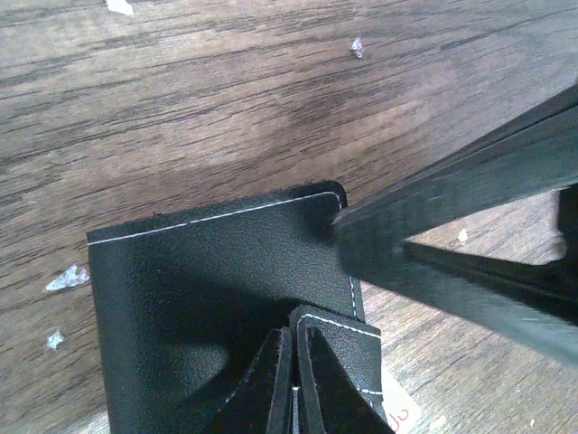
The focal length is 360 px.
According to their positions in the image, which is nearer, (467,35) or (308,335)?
(308,335)

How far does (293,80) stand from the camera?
116 millimetres

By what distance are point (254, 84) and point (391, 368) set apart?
11.4 cm

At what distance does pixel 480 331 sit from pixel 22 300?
0.17 metres

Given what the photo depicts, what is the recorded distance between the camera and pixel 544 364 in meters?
0.17

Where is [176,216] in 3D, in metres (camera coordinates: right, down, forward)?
(-0.029, -0.001, 0.089)

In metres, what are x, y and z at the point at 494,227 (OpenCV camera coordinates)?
(0.089, 0.003, 0.154)

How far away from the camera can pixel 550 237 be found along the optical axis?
169 millimetres

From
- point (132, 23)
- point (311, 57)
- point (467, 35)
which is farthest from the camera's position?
point (467, 35)

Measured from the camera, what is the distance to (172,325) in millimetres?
88

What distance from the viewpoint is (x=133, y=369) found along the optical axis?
85mm

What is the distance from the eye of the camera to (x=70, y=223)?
0.09 m

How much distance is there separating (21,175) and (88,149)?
0.02 metres

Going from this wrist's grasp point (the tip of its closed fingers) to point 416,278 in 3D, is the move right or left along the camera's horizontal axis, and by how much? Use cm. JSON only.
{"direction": "right", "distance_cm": 2.8}

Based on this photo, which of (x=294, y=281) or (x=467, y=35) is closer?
(x=294, y=281)

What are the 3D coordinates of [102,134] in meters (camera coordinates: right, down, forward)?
(-0.052, -0.023, 0.095)

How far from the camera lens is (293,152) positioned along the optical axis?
117 mm

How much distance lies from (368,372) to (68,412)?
88 mm

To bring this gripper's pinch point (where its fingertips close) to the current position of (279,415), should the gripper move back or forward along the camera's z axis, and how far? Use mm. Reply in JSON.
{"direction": "back", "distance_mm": 38}

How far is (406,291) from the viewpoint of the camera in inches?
3.29

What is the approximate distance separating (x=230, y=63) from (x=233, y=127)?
0.02m

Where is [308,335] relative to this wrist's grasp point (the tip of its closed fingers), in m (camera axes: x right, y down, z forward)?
(0.003, -0.007, -0.010)

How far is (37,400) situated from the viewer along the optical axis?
92 mm

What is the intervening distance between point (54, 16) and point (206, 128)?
1.82 inches

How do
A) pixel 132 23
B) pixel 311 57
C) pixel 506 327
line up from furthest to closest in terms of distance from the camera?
pixel 311 57
pixel 132 23
pixel 506 327

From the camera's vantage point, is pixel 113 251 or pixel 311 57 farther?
pixel 311 57

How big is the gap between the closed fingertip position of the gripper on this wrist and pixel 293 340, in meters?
0.006
